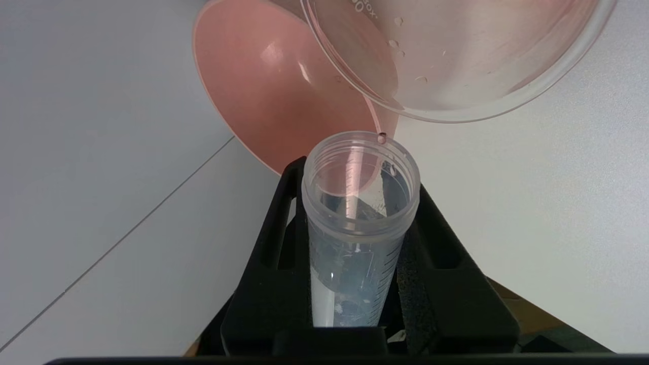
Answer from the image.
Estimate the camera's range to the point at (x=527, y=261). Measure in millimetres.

298 millimetres

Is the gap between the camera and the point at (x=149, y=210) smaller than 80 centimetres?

yes

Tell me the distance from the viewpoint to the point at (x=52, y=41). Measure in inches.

8 inches

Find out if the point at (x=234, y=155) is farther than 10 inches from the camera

yes

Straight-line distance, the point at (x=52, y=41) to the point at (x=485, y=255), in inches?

15 inches

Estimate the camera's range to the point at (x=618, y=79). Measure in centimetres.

16 centimetres

